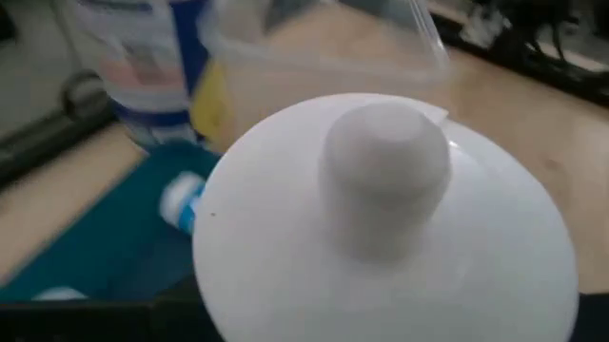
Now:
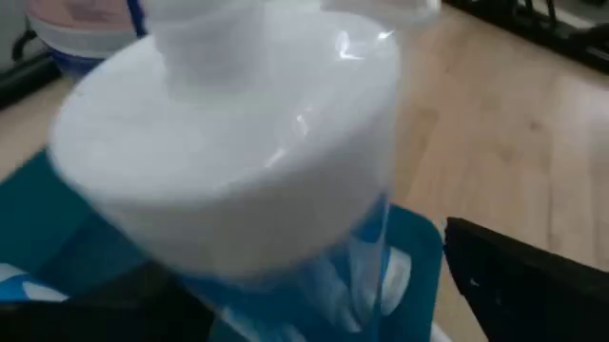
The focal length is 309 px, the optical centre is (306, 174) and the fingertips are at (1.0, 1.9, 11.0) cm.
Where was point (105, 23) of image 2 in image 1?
[164, 85]
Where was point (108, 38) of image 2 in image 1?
[166, 96]
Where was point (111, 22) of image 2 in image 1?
[169, 84]
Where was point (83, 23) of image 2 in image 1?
[147, 86]
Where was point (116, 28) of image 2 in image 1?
[173, 88]
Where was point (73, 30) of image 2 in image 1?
[139, 91]
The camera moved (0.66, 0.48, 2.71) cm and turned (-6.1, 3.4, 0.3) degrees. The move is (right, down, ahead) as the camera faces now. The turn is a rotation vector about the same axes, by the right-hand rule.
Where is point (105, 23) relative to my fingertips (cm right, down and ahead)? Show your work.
Same point in image 1: (164, 85)
Lens distortion: small
Without the rotation = (164, 85) rotated by (6.1, -3.4, -0.3) degrees = (135, 46)
Disparity in x = 135 - 105 = 30 px
Pixels from centre = 135 - 306 = -171 px
Depth = (focal length · move right - pixels from centre · move ahead) / disparity = (309 · 0.66 - (-171) · 2.71) / 30 = (203.94 - (-463.41)) / 30 = 667.35 / 30 = 22.2 cm
Right of the camera ≈ -14.7 cm
Down from the camera ≈ -11.0 cm
Offset = (right, down, depth) - fingertips = (-14.7, -11.0, 22.2) - (1.0, 1.9, 11.0) = (-15.7, -12.9, 11.2) cm
Would closing now pinch that exact spot? no
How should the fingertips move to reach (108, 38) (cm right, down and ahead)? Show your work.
Same point in image 1: (166, 96)
Lens distortion: small
Without the rotation = (166, 96) rotated by (6.1, -3.4, -0.3) degrees = (137, 58)
Disparity in x = 137 - 108 = 29 px
Pixels from centre = 137 - 306 = -169 px
Depth = (focal length · move right - pixels from centre · move ahead) / disparity = (309 · 0.66 - (-169) · 2.71) / 29 = (203.94 - (-457.99)) / 29 = 661.93 / 29 = 22.8 cm
Right of the camera ≈ -14.8 cm
Down from the camera ≈ -10.2 cm
Offset = (right, down, depth) - fingertips = (-14.8, -10.2, 22.8) - (1.0, 1.9, 11.0) = (-15.8, -12.1, 11.8) cm
Would closing now pinch that exact spot? no
